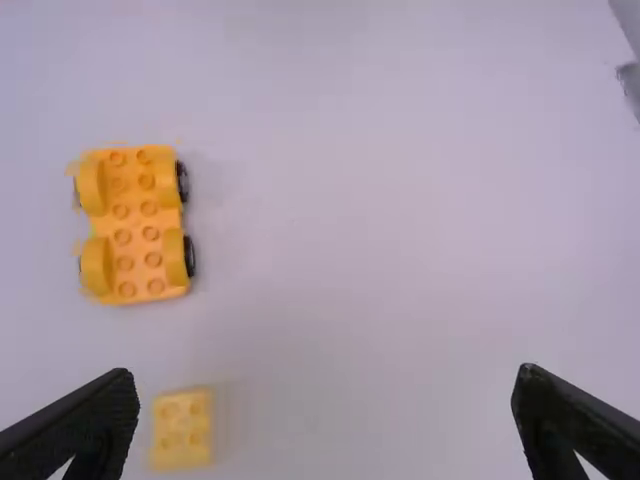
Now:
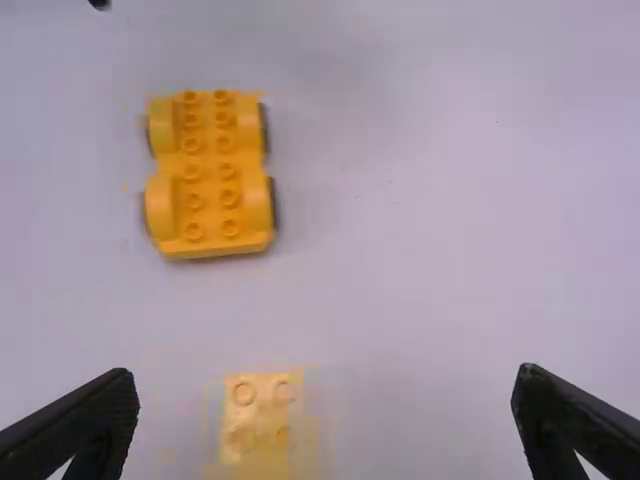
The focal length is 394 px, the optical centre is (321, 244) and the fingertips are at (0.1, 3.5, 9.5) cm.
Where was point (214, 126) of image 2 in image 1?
[137, 189]
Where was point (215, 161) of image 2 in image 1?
[140, 225]
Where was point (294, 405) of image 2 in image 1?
[205, 416]
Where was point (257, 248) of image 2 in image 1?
[177, 295]
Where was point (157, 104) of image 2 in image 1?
[85, 166]
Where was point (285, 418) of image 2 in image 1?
[201, 427]
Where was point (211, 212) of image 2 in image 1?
[138, 271]
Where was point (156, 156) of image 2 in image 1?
[88, 217]
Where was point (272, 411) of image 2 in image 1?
[191, 422]
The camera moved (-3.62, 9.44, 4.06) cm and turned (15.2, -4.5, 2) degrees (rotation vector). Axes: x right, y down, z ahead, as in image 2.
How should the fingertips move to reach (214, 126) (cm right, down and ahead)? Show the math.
Match in image 1: (137, 189)
Lens distortion: small
Without the rotation = (137, 189) rotated by (-15.2, 4.5, -2) degrees = (174, 300)
Parallax in y = 300 - 126 = 174 px
Pixels from centre = 300 - 244 = 56 px
Depth = (focal length × move down - pixels from centre × move ahead) / parallax = (394 × 9.44 - 56 × 4.06) / 174 = (3719.36 - 227.36) / 174 = 3492 / 174 = 20.1 cm
Right of the camera = (x - centre x) × depth / focal length = (214 - 321) × 20.1 / 394 = -5.5 cm
Down from the camera = (y - centre y) × depth / focal length = (126 - 244) × 20.1 / 394 = -6.0 cm
From the fingertips = (right, down, depth) - fingertips = (-5.5, -6.0, 20.1) - (0.1, 3.5, 9.5) = (-5.6, -9.5, 10.6) cm
Between the fingers? no
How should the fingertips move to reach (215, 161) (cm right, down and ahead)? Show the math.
Match in image 1: (140, 225)
Lens distortion: small
Without the rotation = (140, 225) rotated by (-15.2, 4.5, -2) degrees = (174, 336)
Parallax in y = 336 - 161 = 175 px
Pixels from centre = 336 - 244 = 92 px
Depth = (focal length × move down - pixels from centre × move ahead) / parallax = (394 × 9.44 - 92 × 4.06) / 175 = (3719.36 - 373.52) / 175 = 3345.84 / 175 = 19.1 cm
Right of the camera = (x - centre x) × depth / focal length = (215 - 321) × 19.1 / 394 = -5.1 cm
Down from the camera = (y - centre y) × depth / focal length = (161 - 244) × 19.1 / 394 = -4.0 cm
From the fingertips = (right, down, depth) - fingertips = (-5.1, -4.0, 19.1) - (0.1, 3.5, 9.5) = (-5.2, -7.5, 9.6) cm
Between the fingers? no
